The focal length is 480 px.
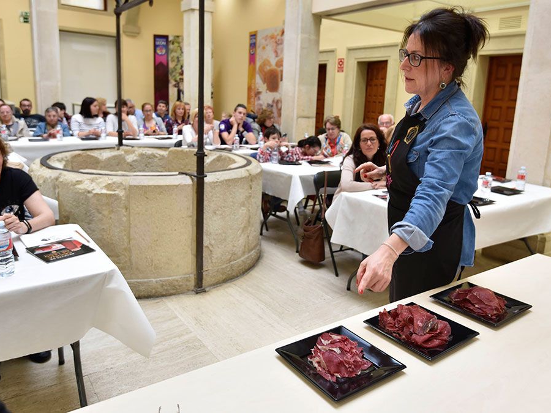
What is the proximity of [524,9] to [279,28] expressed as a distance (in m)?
5.41

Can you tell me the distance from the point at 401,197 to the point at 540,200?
113 inches

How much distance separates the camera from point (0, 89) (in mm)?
11171

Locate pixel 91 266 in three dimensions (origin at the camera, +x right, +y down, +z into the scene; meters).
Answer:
(-0.80, 0.26, 2.10)

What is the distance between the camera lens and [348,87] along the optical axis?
10.4 metres

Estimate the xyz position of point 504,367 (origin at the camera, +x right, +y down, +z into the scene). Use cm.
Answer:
(61, 43, 126)

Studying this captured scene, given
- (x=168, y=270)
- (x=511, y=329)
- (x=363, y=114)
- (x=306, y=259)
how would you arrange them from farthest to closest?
(x=363, y=114)
(x=306, y=259)
(x=168, y=270)
(x=511, y=329)

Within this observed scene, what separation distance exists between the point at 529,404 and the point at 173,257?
289cm

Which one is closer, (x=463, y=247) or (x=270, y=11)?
(x=463, y=247)

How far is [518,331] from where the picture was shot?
1.45 m

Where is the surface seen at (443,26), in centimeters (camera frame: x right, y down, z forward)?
(54, -58, 151)

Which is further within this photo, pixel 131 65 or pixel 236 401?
pixel 131 65

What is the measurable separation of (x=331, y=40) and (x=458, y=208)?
31.8ft

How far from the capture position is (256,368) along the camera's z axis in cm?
122

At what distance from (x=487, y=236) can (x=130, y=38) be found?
11614 mm

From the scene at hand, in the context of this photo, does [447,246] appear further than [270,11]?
No

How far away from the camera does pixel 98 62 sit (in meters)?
12.5

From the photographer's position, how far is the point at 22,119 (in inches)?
296

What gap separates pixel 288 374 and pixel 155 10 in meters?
13.3

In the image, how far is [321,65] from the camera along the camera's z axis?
11.4m

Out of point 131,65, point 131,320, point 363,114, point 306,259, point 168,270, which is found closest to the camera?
point 131,320

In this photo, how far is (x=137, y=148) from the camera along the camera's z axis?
5191mm

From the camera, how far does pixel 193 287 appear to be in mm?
3783
